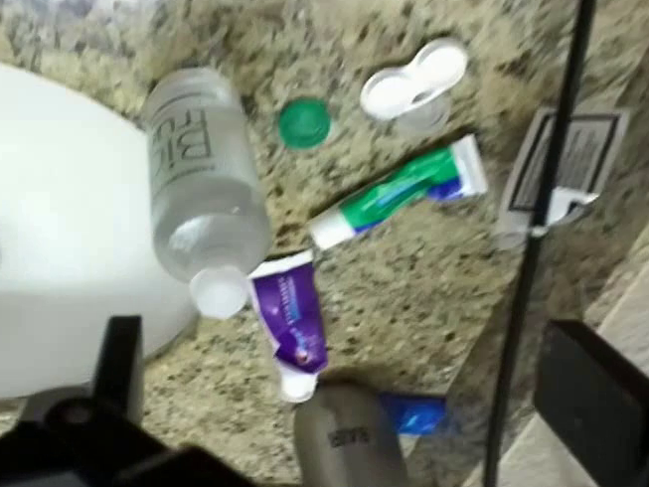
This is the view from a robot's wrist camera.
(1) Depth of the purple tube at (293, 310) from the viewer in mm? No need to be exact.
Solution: 526 mm.
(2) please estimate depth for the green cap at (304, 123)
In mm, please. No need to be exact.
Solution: 446 mm.
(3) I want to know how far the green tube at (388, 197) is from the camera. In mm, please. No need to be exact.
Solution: 481 mm.
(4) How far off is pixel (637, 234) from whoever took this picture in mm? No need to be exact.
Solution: 482 mm.
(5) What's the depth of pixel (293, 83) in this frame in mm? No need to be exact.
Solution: 432 mm.
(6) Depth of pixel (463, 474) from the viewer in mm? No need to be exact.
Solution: 651 mm.
